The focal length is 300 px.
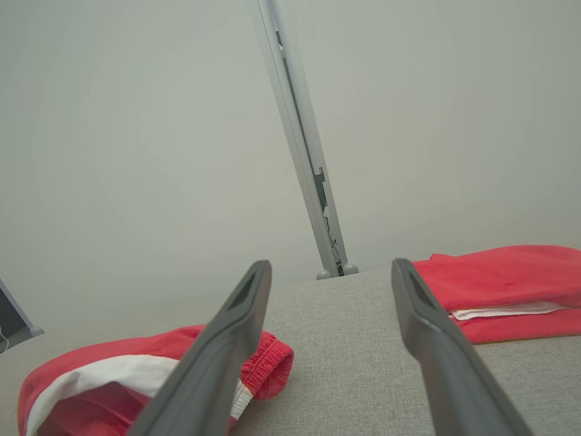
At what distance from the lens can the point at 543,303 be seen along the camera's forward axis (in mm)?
259

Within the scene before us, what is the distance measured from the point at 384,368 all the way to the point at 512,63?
25.22 inches

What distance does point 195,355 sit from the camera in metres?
0.074

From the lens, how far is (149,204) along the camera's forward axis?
0.784 metres

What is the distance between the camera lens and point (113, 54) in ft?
2.226

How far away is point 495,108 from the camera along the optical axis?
1.884ft

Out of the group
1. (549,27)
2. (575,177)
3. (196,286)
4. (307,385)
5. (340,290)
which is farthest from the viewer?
(196,286)

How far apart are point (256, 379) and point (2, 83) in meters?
0.922

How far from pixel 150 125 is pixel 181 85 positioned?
0.120 meters

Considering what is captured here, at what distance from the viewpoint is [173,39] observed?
25.56 inches

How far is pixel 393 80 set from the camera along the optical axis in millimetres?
600

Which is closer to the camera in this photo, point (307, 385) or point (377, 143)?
point (307, 385)

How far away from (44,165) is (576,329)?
1.048 metres

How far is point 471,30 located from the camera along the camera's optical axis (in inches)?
21.23

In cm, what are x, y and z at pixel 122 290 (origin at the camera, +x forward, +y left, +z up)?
(88.5, 46.4, -20.3)

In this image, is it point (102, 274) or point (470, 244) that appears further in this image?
point (102, 274)

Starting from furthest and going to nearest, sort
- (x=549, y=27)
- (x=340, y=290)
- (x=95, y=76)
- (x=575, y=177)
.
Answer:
(x=95, y=76) → (x=575, y=177) → (x=549, y=27) → (x=340, y=290)

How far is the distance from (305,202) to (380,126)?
24.6cm

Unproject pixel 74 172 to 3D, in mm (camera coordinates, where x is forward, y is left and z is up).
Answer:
(784, 526, 111)

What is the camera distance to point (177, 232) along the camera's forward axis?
0.798 meters

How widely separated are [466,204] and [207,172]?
61.5 cm

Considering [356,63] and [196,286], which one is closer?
[356,63]

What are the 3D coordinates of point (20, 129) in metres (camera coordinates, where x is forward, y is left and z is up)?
(0.766, 0.645, 0.212)
